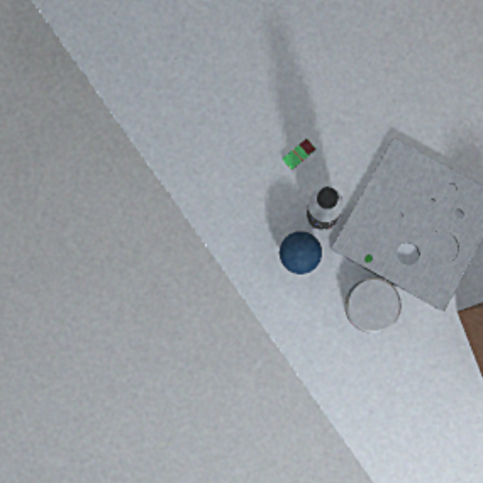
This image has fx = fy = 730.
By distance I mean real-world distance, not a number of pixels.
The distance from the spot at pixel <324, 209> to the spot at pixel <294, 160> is 16.5 cm.
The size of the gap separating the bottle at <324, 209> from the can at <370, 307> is 9.5 cm.
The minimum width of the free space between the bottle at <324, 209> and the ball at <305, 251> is 1.5 cm.
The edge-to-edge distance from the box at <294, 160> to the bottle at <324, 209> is 6.3 cm.
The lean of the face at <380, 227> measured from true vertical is 90°.
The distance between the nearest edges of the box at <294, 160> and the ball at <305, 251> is 10.7 cm.
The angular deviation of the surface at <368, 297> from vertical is 90°.
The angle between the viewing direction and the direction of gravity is 8°.
